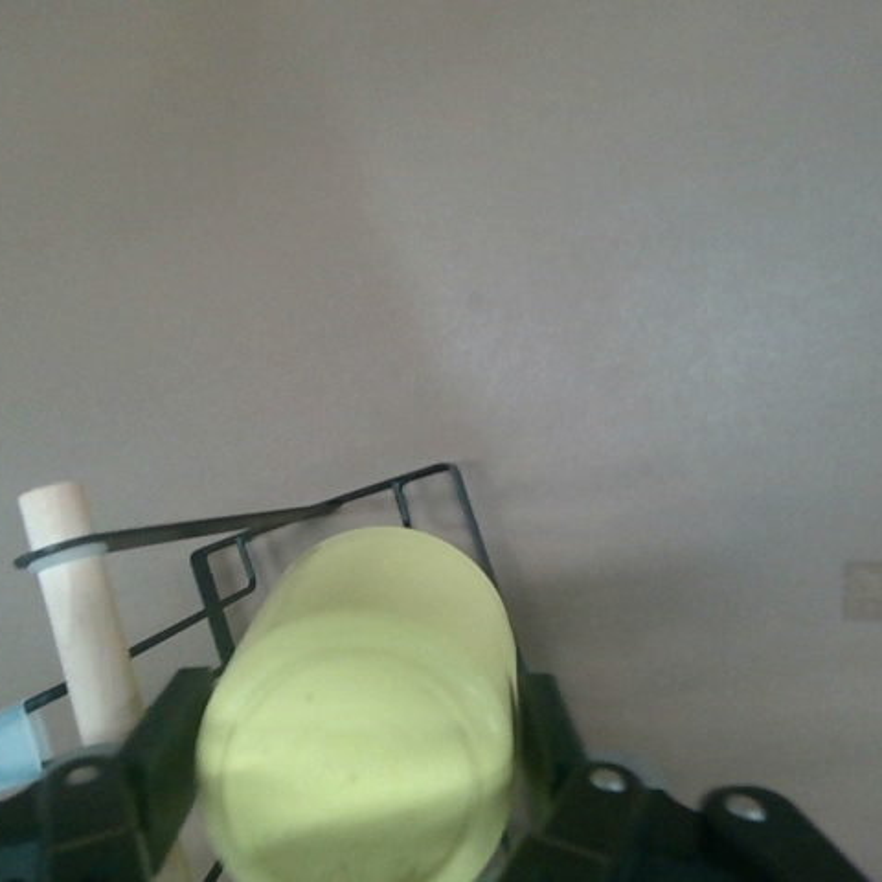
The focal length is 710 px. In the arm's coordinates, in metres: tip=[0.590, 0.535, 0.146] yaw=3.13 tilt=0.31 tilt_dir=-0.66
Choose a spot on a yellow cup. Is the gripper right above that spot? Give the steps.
Yellow cup: pixel (359, 739)
Going straight down, the gripper lands at: (371, 702)
Offset right in the picture ≈ 0.011 m
Offset up in the picture ≈ 0.005 m (as if seen from straight overhead; perspective puts the point's pixel below the landing spot)
Picture right, in the arm's axes = (cos(yaw), sin(yaw)) = (cos(3.13), sin(3.13)) = (-1.000, 0.012)
Picture up, in the arm's axes = (-sin(yaw), cos(yaw)) = (-0.012, -1.000)
Move = offset right · picture right + offset up · picture up = 0.011 · (-1.000, 0.012) + 0.005 · (-0.012, -1.000) = (-0.011, -0.005) m
Target = tip + move = (0.590, 0.535) + (-0.011, -0.005) = (0.579, 0.530) m
Distance to move = √((-0.011)² + (-0.005)²) = 0.012 m
Lined up (within 0.02 m)? 0.012 < 0.02, so yes
